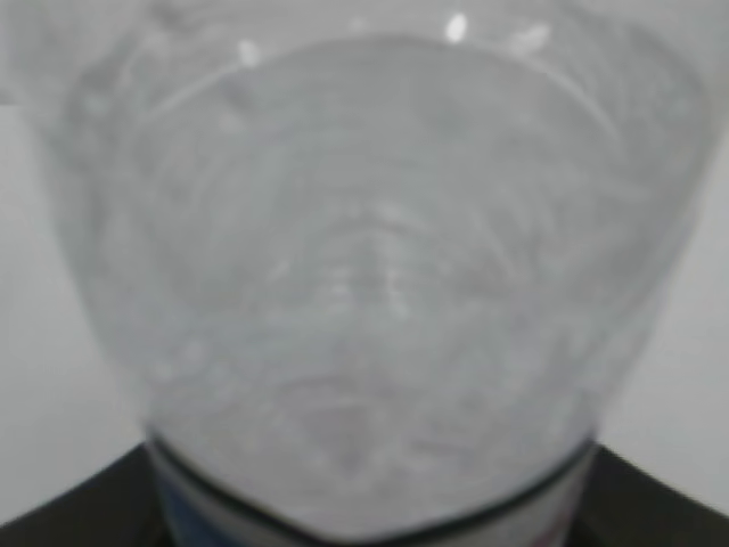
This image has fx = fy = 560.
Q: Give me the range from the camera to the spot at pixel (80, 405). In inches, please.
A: 9 in
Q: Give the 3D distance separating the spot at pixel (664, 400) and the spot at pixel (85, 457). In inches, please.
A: 9 in
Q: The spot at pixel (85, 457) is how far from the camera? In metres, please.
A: 0.22 m
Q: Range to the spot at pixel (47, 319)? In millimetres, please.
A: 275 mm
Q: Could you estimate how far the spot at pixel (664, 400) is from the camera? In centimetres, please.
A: 22 cm
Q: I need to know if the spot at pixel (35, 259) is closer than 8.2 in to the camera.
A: no
